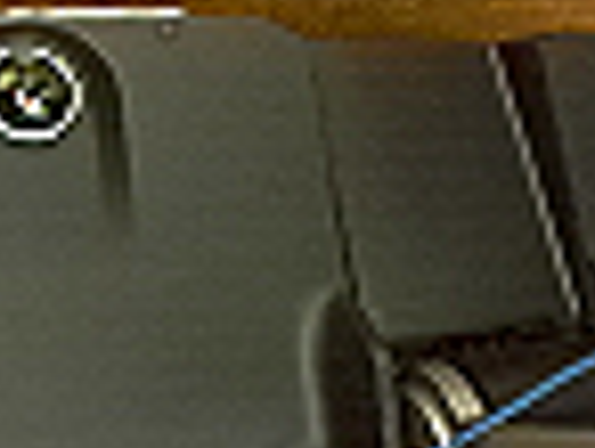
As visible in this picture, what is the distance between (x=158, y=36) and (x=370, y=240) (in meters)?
0.19

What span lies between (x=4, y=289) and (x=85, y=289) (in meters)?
0.04

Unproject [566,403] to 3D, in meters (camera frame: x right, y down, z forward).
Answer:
(0.143, 0.096, 0.377)

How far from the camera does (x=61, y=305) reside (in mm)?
433

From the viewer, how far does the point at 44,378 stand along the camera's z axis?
1.382 ft

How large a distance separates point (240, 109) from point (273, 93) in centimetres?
2.5

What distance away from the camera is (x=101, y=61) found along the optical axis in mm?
468

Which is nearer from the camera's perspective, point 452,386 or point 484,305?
point 452,386

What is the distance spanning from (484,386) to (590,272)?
19.1 cm

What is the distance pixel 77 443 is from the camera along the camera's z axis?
415 mm

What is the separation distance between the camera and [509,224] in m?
0.55

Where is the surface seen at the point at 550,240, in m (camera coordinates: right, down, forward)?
(0.195, 0.012, 0.553)

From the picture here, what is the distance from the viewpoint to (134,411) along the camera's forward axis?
42.5 cm

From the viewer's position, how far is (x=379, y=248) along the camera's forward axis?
513mm

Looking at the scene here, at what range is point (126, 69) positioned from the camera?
1.549ft

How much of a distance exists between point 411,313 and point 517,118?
0.649 feet

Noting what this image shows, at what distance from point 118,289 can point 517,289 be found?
0.917 ft

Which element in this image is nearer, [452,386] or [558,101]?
[452,386]

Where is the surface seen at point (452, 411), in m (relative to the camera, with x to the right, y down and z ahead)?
(0.080, 0.097, 0.376)

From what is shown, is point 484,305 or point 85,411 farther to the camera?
point 484,305

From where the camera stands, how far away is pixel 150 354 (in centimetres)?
43.5
